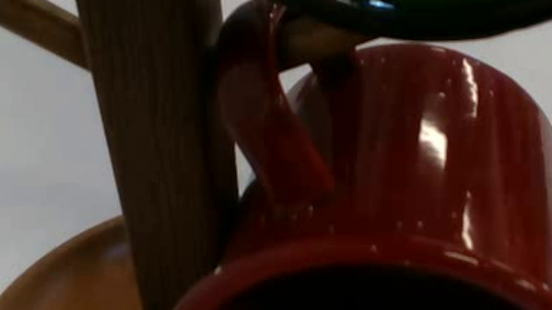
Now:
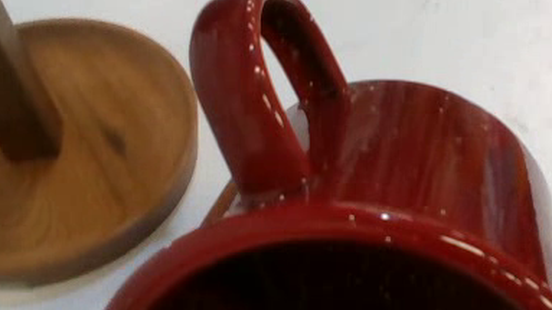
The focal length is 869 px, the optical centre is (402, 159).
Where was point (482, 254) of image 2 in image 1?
moved
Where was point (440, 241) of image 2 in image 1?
moved
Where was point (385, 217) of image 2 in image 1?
moved
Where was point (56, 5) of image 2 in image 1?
hidden
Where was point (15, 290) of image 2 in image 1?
out of view
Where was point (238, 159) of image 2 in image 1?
moved
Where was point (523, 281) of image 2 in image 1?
moved
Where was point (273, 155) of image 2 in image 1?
moved
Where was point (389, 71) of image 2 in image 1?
out of view
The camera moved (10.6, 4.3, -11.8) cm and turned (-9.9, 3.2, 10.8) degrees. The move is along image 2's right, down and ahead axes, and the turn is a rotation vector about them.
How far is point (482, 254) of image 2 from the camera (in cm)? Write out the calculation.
Match in image 1: it moved, so can't triangulate
Estimated depth ~ 12.7 cm
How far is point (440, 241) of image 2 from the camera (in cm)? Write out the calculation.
Match in image 1: it moved, so can't triangulate
Estimated depth ~ 12.6 cm
